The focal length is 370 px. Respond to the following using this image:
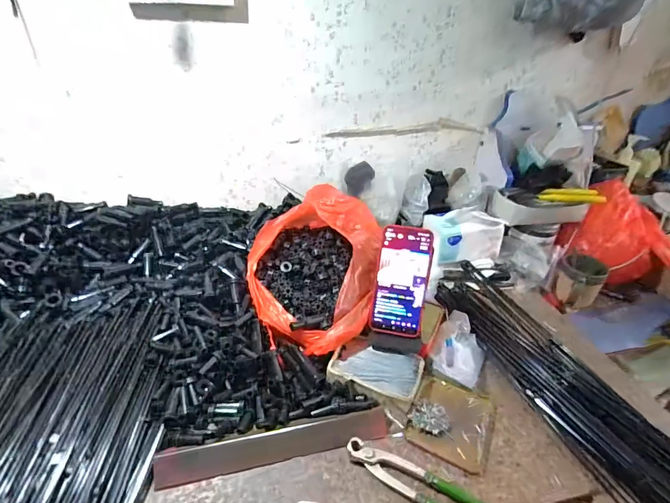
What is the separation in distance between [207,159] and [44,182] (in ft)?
1.029

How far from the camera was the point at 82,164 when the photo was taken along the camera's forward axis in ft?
2.368

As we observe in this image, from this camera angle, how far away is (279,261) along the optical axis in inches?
25.10

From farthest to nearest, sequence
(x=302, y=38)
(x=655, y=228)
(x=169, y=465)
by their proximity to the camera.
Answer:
(x=655, y=228)
(x=302, y=38)
(x=169, y=465)

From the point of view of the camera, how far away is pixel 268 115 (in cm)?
75.6

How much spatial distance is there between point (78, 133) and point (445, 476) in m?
0.831

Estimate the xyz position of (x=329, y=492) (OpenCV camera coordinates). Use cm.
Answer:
(-0.7, 28.5, 43.6)

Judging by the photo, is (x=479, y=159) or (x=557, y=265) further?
(x=479, y=159)

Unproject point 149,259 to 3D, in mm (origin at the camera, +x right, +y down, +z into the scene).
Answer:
(-371, 16, 731)

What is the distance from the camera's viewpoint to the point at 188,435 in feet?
1.522

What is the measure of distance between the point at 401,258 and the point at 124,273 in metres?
0.528

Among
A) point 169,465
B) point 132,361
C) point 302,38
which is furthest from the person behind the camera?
point 302,38

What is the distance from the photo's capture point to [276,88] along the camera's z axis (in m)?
0.732

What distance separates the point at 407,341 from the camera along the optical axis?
1.859 feet

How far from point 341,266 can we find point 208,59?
451 mm

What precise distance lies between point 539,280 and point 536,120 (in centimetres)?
39.7

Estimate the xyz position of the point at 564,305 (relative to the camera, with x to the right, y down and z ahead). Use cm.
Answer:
(49.8, 11.6, 81.0)

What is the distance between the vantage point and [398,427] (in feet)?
1.679

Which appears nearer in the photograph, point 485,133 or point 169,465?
point 169,465

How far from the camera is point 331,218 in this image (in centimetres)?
60.9

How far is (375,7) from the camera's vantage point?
27.45 inches

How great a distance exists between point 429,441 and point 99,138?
30.65 inches

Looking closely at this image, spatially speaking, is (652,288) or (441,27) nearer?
(441,27)
